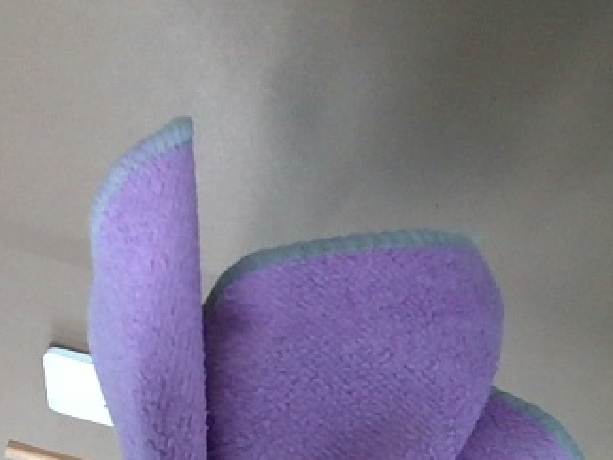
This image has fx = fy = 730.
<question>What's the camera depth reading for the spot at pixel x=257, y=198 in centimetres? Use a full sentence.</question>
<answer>The spot at pixel x=257, y=198 is at a depth of 48.1cm.</answer>
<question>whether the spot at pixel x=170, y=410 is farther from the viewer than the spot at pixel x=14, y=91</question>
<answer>no</answer>
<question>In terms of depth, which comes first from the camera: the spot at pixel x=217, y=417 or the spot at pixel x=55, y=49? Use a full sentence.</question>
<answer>In this photo, of the spot at pixel x=217, y=417 and the spot at pixel x=55, y=49, the one closer to the camera is the spot at pixel x=217, y=417.</answer>
